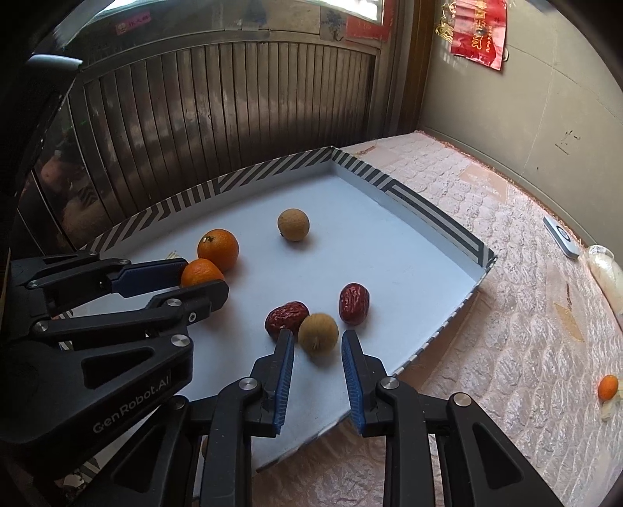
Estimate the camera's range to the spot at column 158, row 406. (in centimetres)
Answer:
6.1 centimetres
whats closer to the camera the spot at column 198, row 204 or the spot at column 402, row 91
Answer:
the spot at column 198, row 204
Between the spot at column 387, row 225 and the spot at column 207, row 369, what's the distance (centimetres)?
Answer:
19.9 centimetres
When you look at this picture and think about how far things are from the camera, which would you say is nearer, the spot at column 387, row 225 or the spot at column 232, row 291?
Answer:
the spot at column 232, row 291
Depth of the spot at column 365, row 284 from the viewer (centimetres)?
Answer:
17.9 centimetres
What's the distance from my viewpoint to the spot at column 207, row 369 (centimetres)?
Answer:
13.2 centimetres
